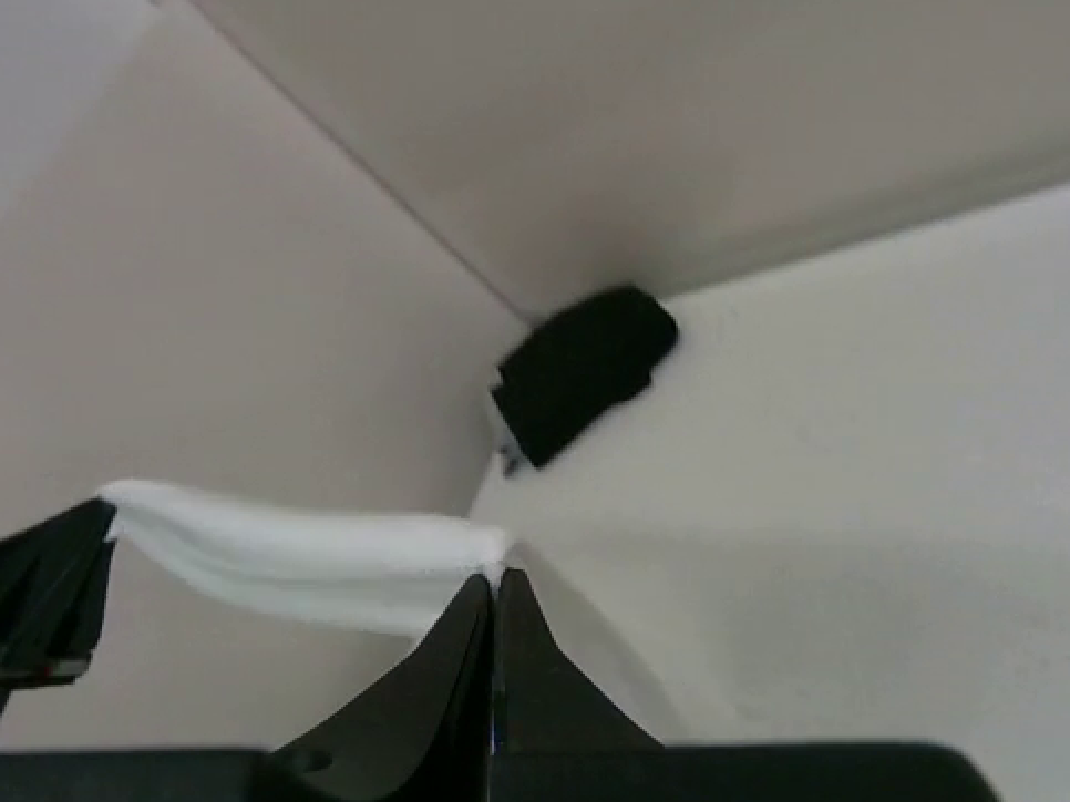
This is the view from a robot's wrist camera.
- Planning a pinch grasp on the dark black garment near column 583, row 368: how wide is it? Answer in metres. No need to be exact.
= 0.24
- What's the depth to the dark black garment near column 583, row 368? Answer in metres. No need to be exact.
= 0.95
